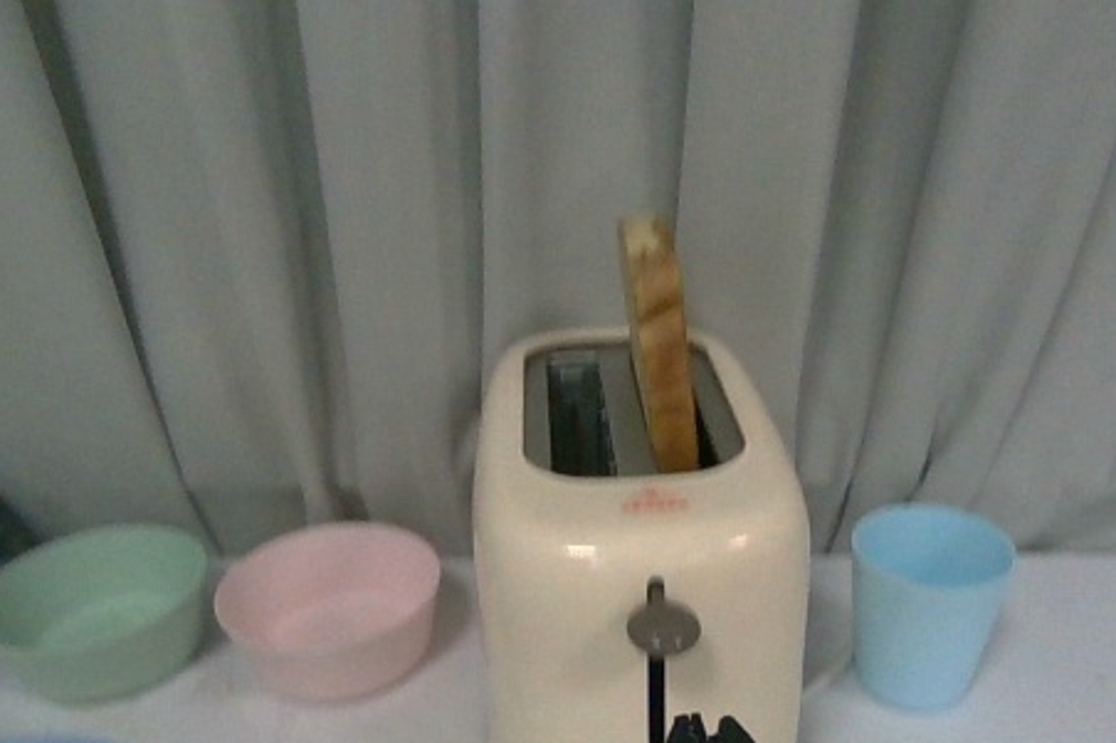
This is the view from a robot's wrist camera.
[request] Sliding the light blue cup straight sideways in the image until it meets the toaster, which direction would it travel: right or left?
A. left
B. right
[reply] A.
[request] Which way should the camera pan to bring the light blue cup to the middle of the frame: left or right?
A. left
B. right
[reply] B.
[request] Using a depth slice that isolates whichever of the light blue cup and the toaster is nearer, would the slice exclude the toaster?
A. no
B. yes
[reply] A.
